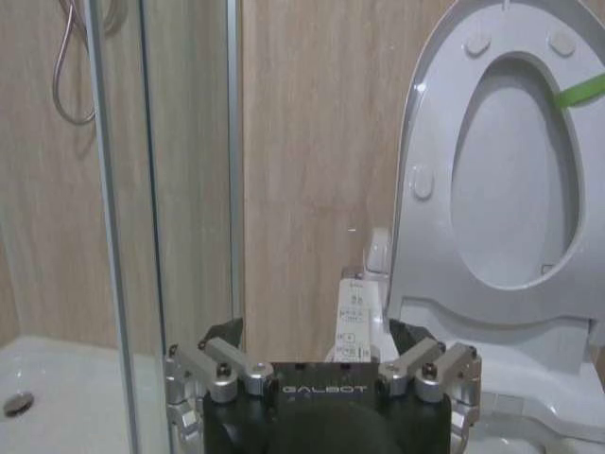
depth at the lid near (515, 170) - 56.6 cm.
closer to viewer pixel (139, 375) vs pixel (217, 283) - Pixel (139, 375).
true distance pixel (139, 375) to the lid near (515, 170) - 77.3 cm.
